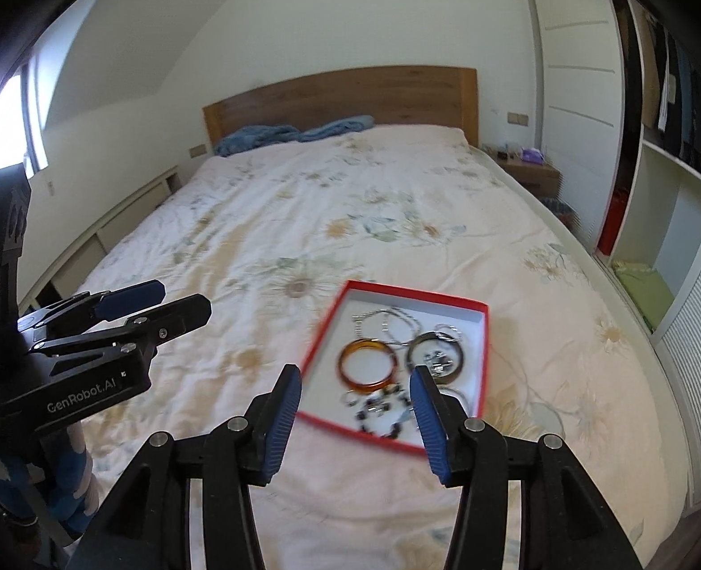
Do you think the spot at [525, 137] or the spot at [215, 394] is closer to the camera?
The spot at [215, 394].
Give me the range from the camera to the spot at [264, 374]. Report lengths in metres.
0.348 meters.
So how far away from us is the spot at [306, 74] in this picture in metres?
1.393 meters.
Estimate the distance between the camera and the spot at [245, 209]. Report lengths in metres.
0.818 meters.
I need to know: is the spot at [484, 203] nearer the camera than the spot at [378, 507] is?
No.
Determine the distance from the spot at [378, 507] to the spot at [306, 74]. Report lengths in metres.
2.009 meters.
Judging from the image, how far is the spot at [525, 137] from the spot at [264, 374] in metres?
2.136 meters.
